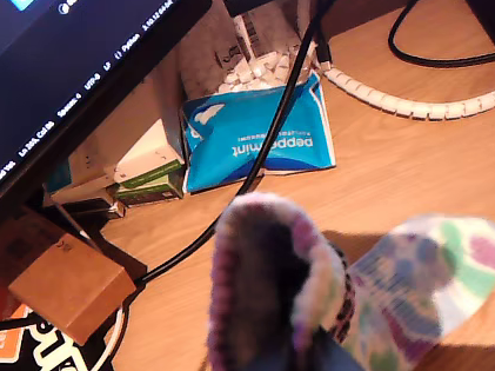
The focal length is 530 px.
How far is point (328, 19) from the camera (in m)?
0.460
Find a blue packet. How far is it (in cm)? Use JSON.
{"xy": [252, 133], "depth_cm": 39.2}
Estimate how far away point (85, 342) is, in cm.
35.9
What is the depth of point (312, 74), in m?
0.421
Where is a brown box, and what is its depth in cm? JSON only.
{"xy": [69, 279], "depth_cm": 35.5}
